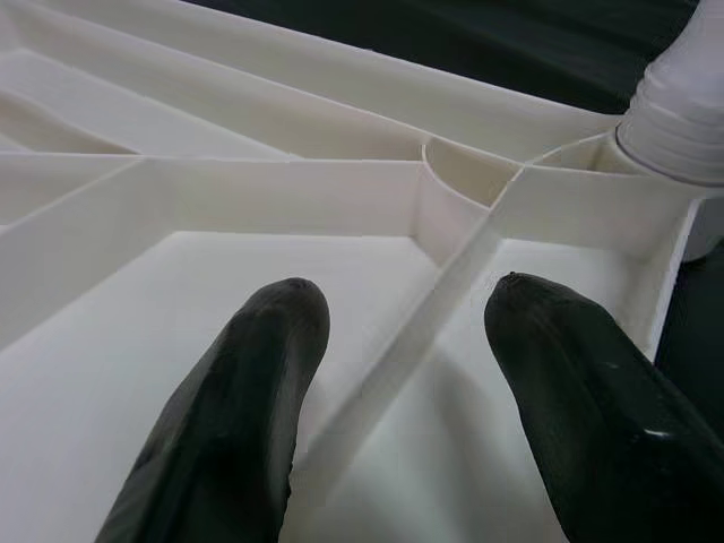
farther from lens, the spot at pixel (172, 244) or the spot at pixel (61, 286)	the spot at pixel (172, 244)
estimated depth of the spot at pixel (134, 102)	27.0 centimetres
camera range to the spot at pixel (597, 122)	19.6 centimetres
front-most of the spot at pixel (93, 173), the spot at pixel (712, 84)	the spot at pixel (712, 84)
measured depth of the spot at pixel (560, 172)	16.1 centimetres
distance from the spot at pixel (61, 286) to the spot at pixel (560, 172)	18.2 centimetres
